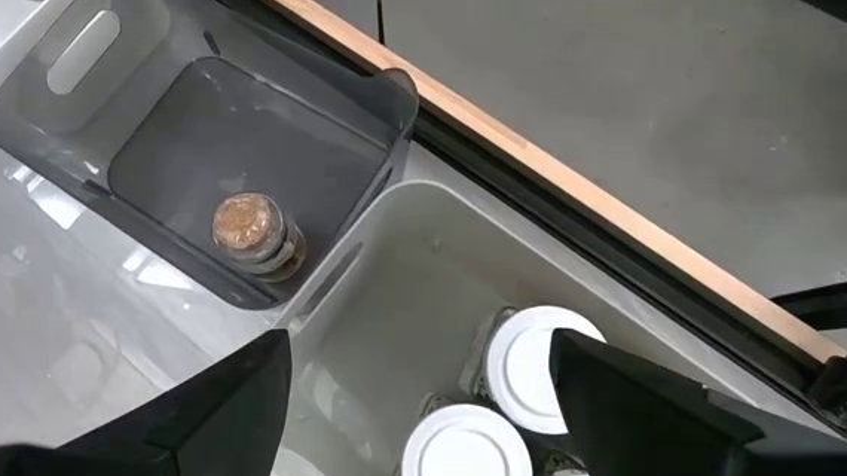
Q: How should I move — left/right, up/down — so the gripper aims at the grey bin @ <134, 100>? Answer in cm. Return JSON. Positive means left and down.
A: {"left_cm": 18.7, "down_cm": -4.7}
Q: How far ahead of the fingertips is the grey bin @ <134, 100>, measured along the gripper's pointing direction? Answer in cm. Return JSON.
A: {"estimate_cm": 26.5}
